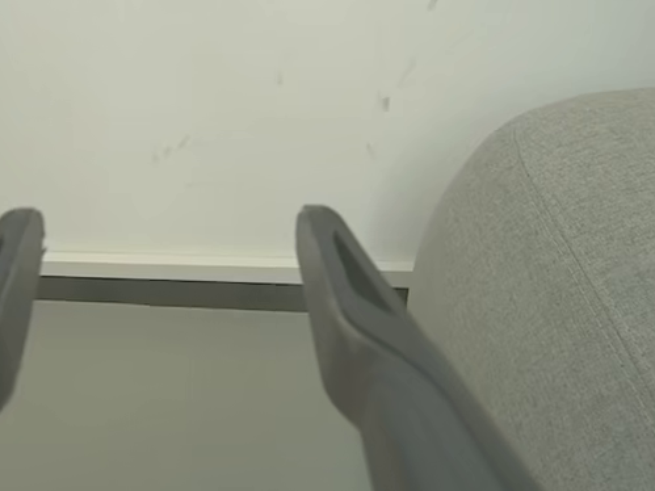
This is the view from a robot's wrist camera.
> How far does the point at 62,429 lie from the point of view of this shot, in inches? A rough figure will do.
23in
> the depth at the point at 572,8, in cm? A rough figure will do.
51cm
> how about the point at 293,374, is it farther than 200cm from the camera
No
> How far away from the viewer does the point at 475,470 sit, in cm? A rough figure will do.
7cm
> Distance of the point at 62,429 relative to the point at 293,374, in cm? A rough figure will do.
23cm
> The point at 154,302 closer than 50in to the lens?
Yes
